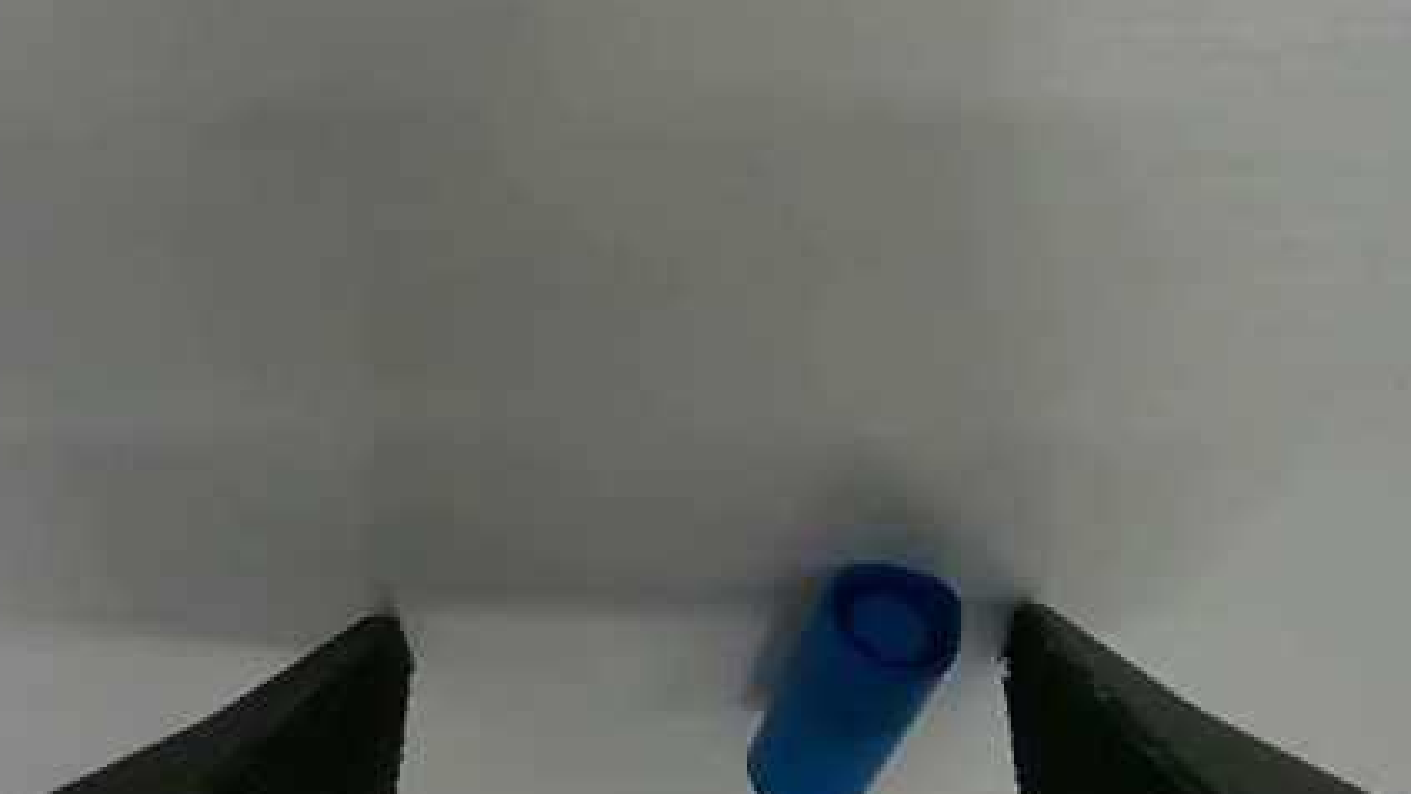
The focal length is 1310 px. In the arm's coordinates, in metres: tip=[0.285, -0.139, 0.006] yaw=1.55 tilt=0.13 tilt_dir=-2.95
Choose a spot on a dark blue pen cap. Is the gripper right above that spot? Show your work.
Dark blue pen cap: at (875, 652)
Going straight down, the gripper lands at: (698, 639)
Error right in the picture ≈ 0.019 m
Error up in the picture ≈ 0.009 m
Picture right, in the arm's axes = (cos(yaw), sin(yaw)) = (cos(1.55), sin(1.55)) = (0.021, 1.000)
Picture up, in the arm's axes = (-sin(yaw), cos(yaw)) = (-1.000, 0.021)
Move = error right * picture right + error up * picture up = 0.019 * (0.021, 1.000) + 0.009 * (-1.000, 0.021) = (-0.009, 0.019) m
Target = tip + move = (0.285, -0.139) + (-0.009, 0.019) = (0.276, -0.120) m
Length of the move = sqrt((-0.009)^2 + 0.019^2) = 0.021 m
Lined up (within 0.02 m)? 0.021 >= 0.02, so no
